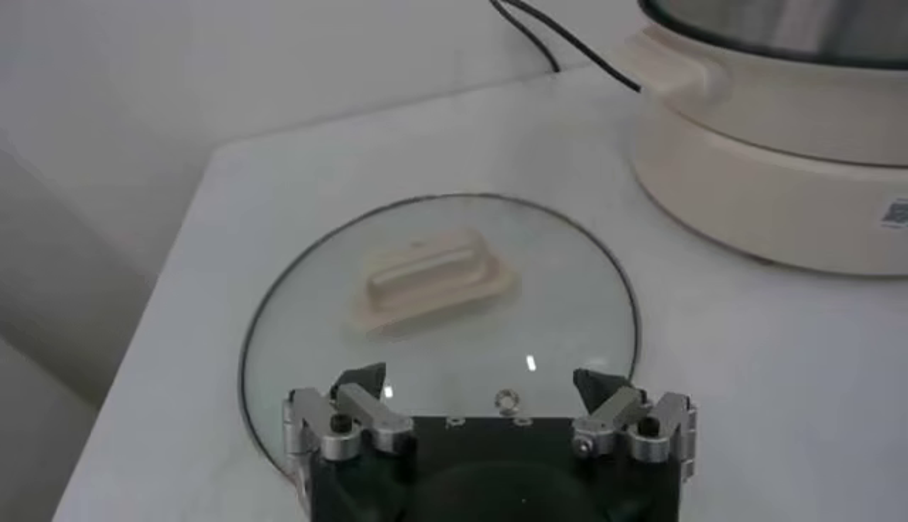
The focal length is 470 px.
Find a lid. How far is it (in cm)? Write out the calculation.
Position in the image: (461, 288)
Edge pixels: (244, 348), (627, 286)
Span in pixels = √((627 − 244)² + (348 − 286)²) = 388 px
Physical span ≈ 28.6 cm
Depth = focal length × physical span ÷ span in pixels = 470 × 28.6 ÷ 388 = 34.6 cm
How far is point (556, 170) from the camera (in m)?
0.452
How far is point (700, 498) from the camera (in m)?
0.239
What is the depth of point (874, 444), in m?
0.244
